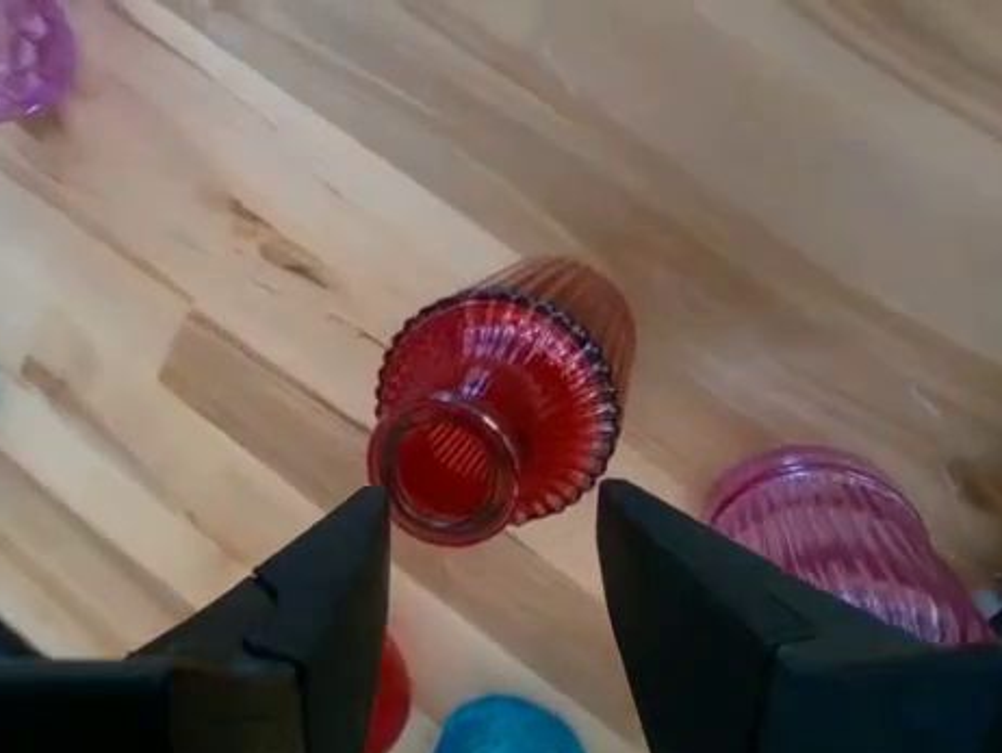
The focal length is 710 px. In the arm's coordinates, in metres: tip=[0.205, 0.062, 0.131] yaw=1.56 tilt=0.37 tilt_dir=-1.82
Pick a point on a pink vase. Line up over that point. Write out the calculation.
Pink vase: at (803, 502)
Going straight down, the gripper lands at: (510, 492)
Gap right in the image ≈ 0.060 m
Gap up in the image ≈ -0.037 m
Image right, in the arm's axes = (cos(yaw), sin(yaw)) = (cos(1.56), sin(1.56)) = (0.011, 1.000)
Image up, in the arm's axes = (-sin(yaw), cos(yaw)) = (-1.000, 0.011)
Move = gap right · image right + gap up · image up = 0.060 · (0.011, 1.000) + (-0.037) · (-1.000, 0.011) = (0.038, 0.060) m
Target = tip + move = (0.205, 0.062) + (0.038, 0.060) = (0.243, 0.122) m
Distance to move = √(0.038² + 0.060²) = 0.071 m
Already lined up (within 0.02 m)? 0.071 ≥ 0.02, so no
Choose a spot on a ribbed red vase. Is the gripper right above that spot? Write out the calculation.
Ribbed red vase: at (510, 359)
Going straight down, the gripper lands at: (510, 492)
Gap right in the image ≈ -0.005 m
Gap up in the image ≈ 0.018 m
Image right, in the arm's axes = (cos(yaw), sin(yaw)) = (cos(1.56), sin(1.56)) = (0.011, 1.000)
Image up, in the arm's axes = (-sin(yaw), cos(yaw)) = (-1.000, 0.011)
Move = gap right · image right + gap up · image up = -0.005 · (0.011, 1.000) + 0.018 · (-1.000, 0.011) = (-0.018, -0.005) m
Target = tip + move = (0.205, 0.062) + (-0.018, -0.005) = (0.187, 0.057) m
Distance to move = √((-0.018)² + (-0.005)²) = 0.019 m
Lined up (within 0.02 m)? 0.019 < 0.02, so yes
